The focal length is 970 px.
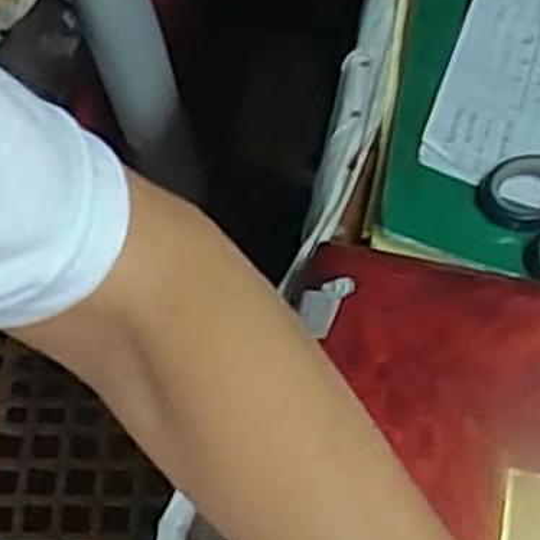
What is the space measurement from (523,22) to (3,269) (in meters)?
0.41

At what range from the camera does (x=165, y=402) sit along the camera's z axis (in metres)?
0.28

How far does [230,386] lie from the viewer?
261mm

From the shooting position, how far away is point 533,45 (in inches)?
22.38

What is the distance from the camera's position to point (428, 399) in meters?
0.41

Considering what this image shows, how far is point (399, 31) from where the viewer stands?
57.4cm

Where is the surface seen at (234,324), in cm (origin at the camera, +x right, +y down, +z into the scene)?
(-1.0, 1.6, 27.4)

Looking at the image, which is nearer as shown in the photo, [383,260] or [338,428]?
[338,428]

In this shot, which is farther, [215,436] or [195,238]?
[195,238]

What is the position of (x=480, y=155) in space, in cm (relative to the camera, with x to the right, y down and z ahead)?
(11.2, -6.0, 52.0)

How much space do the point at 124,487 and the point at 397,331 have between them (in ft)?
2.40

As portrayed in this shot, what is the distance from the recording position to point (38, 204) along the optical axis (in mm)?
247

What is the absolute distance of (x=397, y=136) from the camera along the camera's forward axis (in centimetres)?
52.5

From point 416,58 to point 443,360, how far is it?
0.20 meters

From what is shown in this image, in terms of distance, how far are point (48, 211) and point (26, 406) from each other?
0.94m

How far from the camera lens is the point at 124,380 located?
0.945 feet

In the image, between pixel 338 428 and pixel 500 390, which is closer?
pixel 338 428

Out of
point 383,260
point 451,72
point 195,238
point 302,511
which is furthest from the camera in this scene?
point 451,72

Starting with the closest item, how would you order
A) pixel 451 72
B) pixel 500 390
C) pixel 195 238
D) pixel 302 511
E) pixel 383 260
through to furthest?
pixel 302 511
pixel 195 238
pixel 500 390
pixel 383 260
pixel 451 72

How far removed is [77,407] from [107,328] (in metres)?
0.89

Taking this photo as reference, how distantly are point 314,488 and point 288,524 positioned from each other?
12 millimetres

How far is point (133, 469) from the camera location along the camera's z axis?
1096 millimetres

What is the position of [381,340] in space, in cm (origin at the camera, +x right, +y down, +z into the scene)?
(5.0, 3.1, 42.5)
